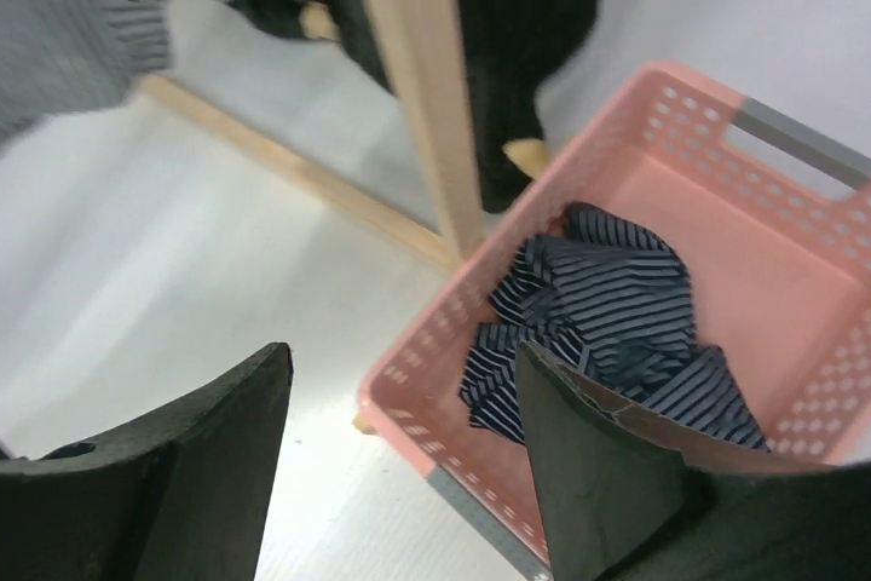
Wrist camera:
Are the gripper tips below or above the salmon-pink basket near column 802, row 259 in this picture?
Below

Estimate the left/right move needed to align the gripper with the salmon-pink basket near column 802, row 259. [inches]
Right 10.8 in

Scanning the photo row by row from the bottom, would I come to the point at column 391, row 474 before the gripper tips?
Yes

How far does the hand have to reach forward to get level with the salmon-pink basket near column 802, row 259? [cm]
16.1 cm

